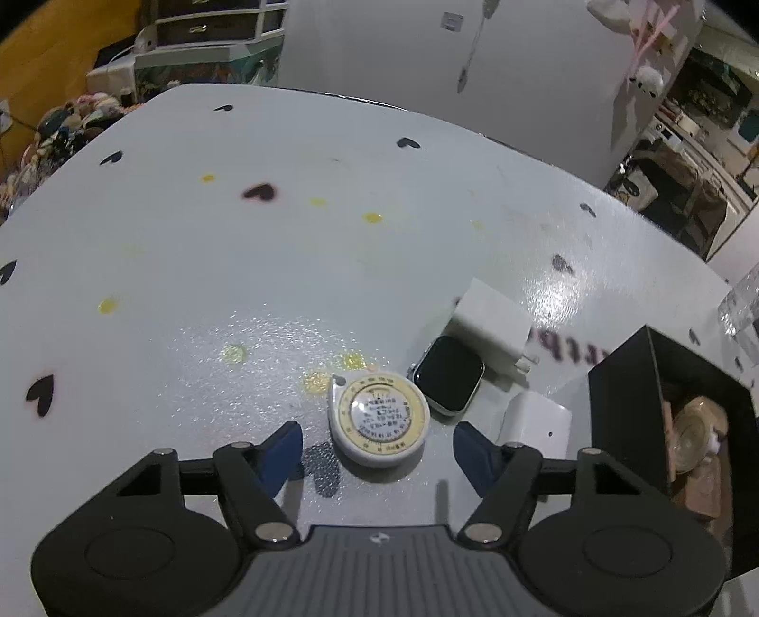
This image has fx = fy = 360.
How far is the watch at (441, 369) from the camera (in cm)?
21.4
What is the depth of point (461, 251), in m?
0.279
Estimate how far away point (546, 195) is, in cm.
37.6
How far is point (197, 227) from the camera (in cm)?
23.9
